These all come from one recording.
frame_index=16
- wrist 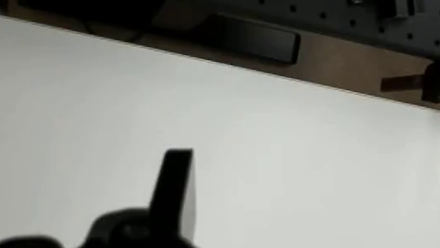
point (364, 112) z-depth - 63.5 cm
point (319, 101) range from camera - 62.4 cm
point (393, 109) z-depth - 64.1 cm
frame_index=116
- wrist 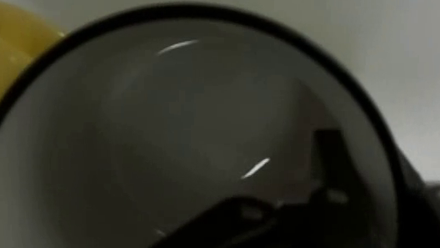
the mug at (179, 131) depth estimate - 20.1 cm
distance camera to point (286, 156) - 20.3 cm
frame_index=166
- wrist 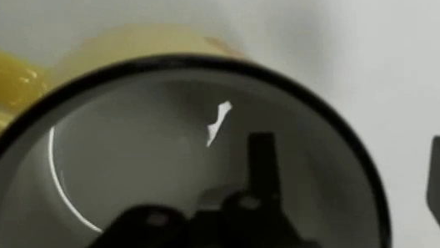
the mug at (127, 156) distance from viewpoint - 19.6 cm
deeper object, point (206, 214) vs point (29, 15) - Point (29, 15)
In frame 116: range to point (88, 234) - 18.4 cm
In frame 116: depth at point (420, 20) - 19.9 cm
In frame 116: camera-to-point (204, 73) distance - 19.6 cm
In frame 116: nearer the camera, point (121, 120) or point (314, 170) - Point (314, 170)
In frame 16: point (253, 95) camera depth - 61.0 cm
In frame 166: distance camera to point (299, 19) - 20.2 cm
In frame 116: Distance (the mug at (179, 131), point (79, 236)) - 4.6 cm
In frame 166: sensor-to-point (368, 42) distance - 20.9 cm
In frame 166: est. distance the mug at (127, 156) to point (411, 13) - 10.8 cm
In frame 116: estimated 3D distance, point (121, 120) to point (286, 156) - 5.5 cm
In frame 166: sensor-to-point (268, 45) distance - 20.3 cm
